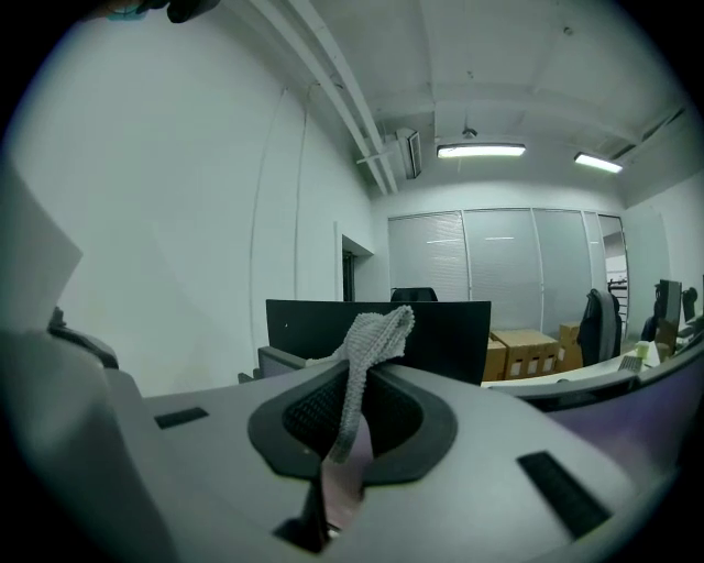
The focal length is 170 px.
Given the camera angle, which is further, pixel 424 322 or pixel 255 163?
pixel 255 163

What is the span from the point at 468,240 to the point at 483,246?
0.814 ft

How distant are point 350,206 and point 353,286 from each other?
128.8 cm

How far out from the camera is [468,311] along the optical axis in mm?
316

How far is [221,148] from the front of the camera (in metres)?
0.525

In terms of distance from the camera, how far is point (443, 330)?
0.332m

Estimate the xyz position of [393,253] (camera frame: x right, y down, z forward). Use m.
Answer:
(0.606, -0.408, 2.596)

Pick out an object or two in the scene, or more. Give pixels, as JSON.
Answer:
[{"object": "cloth", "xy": [369, 341]}]

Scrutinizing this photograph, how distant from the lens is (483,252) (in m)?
2.055

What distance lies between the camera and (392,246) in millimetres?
2605

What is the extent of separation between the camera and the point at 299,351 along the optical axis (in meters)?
0.452

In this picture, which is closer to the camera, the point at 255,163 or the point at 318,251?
the point at 255,163

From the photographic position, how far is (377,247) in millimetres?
2661

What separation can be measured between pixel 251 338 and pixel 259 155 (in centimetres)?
97.8

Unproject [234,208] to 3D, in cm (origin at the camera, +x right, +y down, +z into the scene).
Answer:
(-55.4, -32.6, 63.7)

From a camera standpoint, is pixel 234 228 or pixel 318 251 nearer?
pixel 234 228

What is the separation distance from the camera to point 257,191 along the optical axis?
2.463 feet

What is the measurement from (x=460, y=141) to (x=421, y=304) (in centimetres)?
316.2
